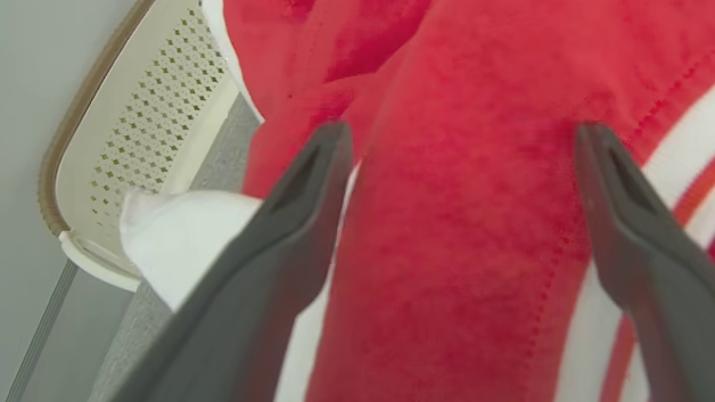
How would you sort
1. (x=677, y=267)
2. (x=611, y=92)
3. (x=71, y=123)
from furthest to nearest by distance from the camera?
(x=71, y=123) > (x=611, y=92) > (x=677, y=267)

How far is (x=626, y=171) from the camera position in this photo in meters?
0.084

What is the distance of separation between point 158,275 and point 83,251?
0.371 m

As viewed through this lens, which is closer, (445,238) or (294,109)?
(445,238)

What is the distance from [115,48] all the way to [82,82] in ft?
0.137

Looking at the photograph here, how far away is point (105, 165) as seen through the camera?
56.1 centimetres

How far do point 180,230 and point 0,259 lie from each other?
445 mm

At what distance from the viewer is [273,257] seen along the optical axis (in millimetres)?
81

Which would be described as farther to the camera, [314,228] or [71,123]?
[71,123]

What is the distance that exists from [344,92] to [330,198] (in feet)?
0.271

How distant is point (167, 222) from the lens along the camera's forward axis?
16.5 cm

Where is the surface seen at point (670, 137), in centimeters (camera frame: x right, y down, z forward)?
(5.6, -1.1, 9.3)

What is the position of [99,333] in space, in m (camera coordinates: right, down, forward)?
(-0.235, 0.119, 0.576)

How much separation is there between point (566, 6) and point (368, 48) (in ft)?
0.283

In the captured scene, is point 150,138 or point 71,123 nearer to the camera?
point 71,123

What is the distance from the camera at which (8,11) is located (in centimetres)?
45.0

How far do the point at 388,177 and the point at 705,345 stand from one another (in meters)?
0.059

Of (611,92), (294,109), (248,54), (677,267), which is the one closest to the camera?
(677,267)

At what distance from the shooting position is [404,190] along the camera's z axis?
0.104m

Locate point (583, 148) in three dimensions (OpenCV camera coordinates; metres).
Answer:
(0.039, -0.009, 0.092)

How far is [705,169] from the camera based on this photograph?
89mm

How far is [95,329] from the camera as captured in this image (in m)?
0.579

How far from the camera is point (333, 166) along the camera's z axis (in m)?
0.094
